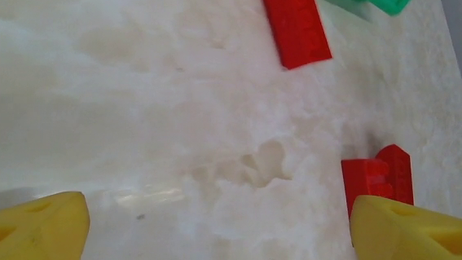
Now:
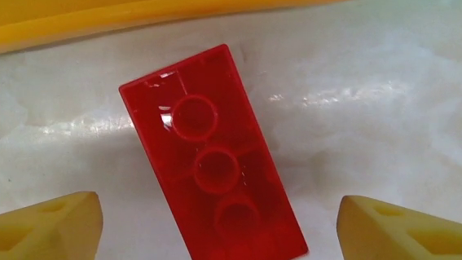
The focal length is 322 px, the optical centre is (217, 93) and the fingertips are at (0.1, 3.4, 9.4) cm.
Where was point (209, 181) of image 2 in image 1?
[305, 21]
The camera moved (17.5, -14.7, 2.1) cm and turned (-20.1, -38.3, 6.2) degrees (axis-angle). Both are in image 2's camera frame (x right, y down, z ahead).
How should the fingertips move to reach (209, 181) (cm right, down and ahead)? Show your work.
In image 1: (305, 21)
Lens distortion: small
Corrected for the turn = (305, 21) rotated by (20.1, 38.3, -6.2) degrees = (708, -270)
Shift in x = 708 - 209 = 499 px
Pixels from centre = 708 - 217 = 491 px
Depth = (focal length × move right - pixels from centre × move ahead) / shift = (322 × 17.5 - 491 × 2.1) / 499 = (5635 - 1031.1) / 499 = 4603.9 / 499 = 9.2 cm
Right of the camera = (x - centre x) × depth / focal length = (209 - 217) × 9.2 / 322 = -0.2 cm
Down from the camera = (y - centre y) × depth / focal length = (181 - 93) × 9.2 / 322 = 2.5 cm
Offset = (right, down, depth) - fingertips = (-0.2, 2.5, 9.2) - (0.1, 3.4, 9.4) = (-0.3, -0.9, -0.2) cm
Is that point where the fingertips would close? yes
